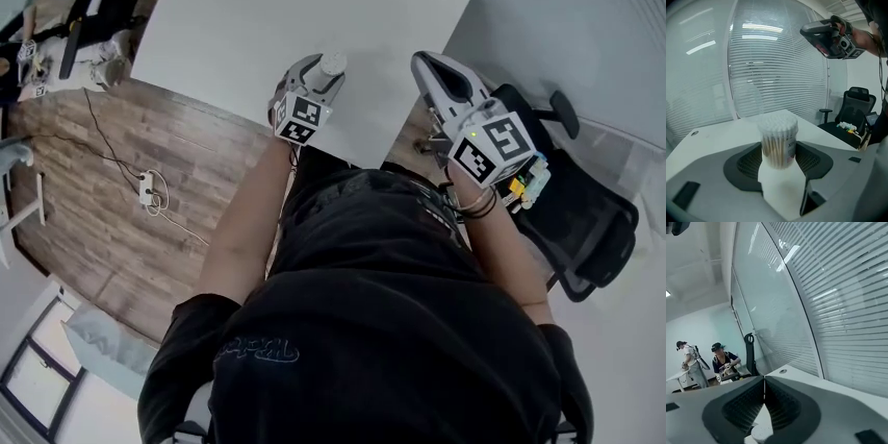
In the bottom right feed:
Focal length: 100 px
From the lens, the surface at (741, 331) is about 123.2 in away.
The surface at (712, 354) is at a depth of 104.7 in.
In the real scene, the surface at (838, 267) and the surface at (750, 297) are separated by 40.2 in, point to point.
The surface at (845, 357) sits 14.8 in from the camera.
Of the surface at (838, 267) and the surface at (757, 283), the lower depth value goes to the surface at (838, 267).
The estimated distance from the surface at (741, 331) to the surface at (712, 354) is 48.6 in.
